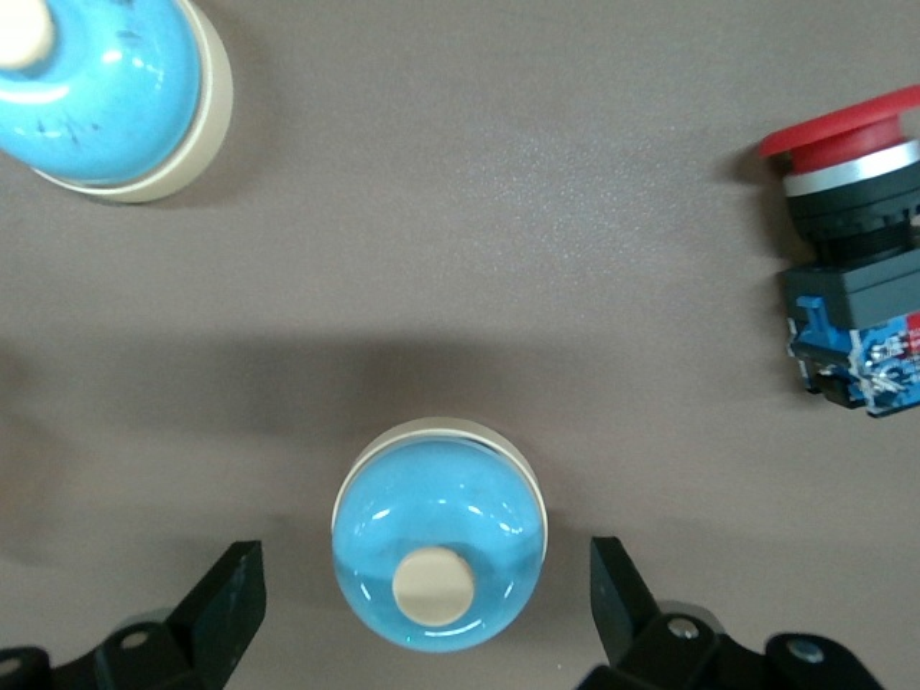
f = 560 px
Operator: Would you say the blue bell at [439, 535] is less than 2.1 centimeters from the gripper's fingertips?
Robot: No
